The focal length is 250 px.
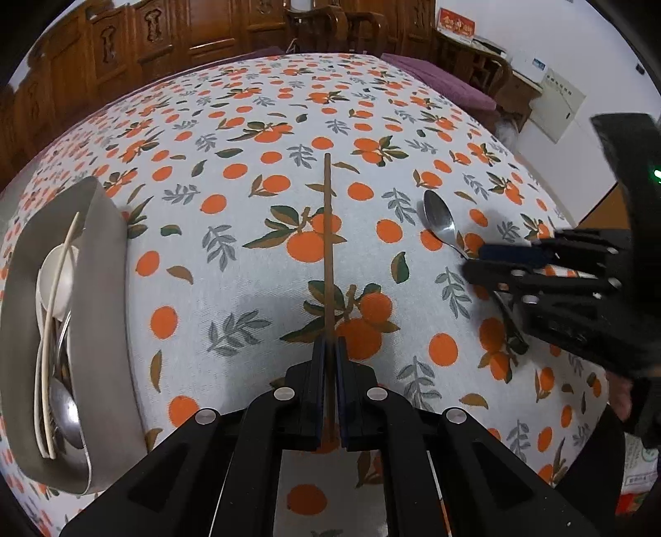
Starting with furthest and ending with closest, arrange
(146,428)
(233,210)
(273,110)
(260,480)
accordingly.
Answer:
(273,110)
(233,210)
(146,428)
(260,480)

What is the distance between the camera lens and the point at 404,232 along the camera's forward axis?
0.588ft

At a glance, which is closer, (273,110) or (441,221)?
(441,221)

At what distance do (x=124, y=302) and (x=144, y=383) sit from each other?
5.9 centimetres

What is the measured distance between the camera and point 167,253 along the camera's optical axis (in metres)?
0.153

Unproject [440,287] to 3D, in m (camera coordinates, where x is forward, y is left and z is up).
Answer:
(0.162, -0.075, -0.004)

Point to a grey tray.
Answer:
(108, 256)

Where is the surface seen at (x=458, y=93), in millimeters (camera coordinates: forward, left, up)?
(654, -474, 693)

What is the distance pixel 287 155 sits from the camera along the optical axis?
207 millimetres

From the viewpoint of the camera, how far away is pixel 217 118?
23.7cm

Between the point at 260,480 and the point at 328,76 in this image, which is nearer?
the point at 260,480

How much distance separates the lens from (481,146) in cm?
27.3

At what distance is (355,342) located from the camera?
14.1cm

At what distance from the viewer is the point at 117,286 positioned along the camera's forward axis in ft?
0.414

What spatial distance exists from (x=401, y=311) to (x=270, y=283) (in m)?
0.082

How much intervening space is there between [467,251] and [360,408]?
0.522 feet

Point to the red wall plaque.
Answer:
(455,27)

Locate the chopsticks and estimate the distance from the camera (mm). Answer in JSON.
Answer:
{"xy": [326, 247], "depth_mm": 167}

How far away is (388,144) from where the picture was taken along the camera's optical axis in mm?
233

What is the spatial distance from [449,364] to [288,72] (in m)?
0.474
